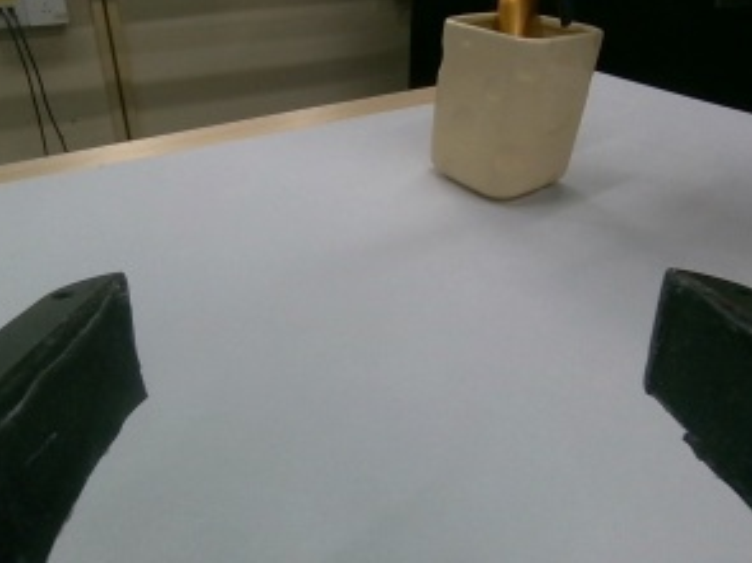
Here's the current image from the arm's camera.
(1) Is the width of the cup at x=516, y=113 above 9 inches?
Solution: No.
